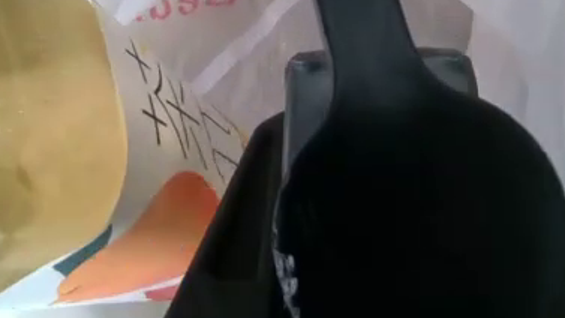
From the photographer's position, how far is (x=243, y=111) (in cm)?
17.4

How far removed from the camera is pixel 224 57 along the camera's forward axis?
0.18 meters

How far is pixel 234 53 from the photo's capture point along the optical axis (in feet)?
0.58

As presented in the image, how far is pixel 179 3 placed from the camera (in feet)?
0.62
